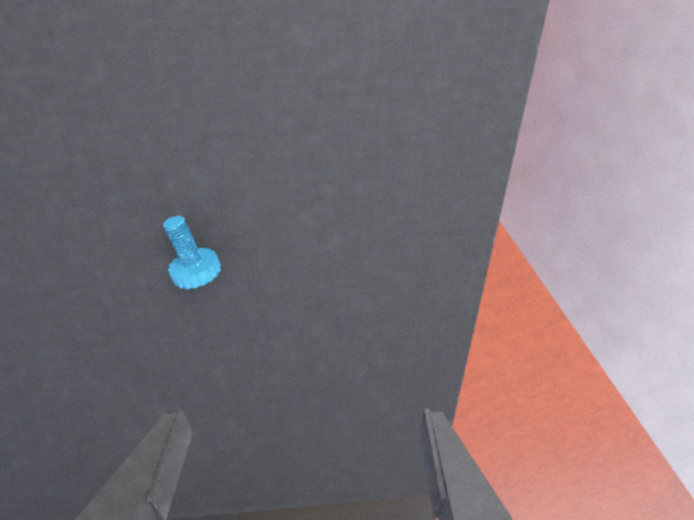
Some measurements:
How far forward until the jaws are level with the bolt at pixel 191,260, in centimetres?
About 12 cm.
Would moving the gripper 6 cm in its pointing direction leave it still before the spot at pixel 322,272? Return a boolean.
True
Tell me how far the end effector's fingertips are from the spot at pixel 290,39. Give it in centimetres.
16 cm in a straight line.
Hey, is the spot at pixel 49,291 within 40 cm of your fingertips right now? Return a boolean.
True
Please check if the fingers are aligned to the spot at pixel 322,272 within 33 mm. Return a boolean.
False
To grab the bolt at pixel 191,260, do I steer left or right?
Left.
